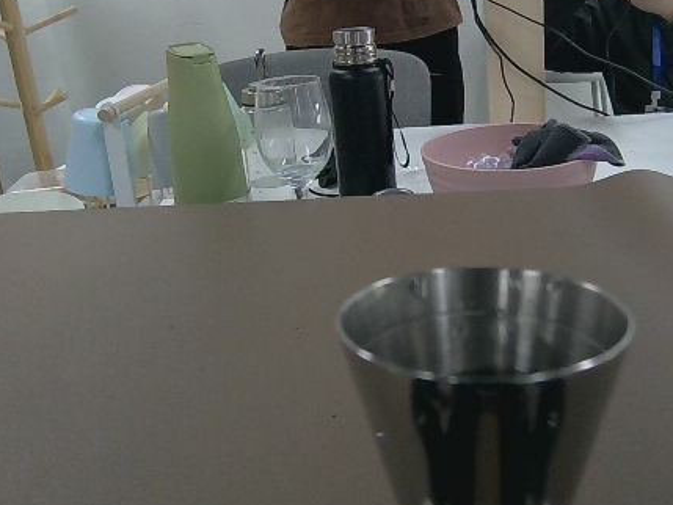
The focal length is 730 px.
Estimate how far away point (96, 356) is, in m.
0.411
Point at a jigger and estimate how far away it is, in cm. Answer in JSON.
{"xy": [482, 366], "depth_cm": 14.2}
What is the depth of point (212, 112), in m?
0.692
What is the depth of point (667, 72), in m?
1.453
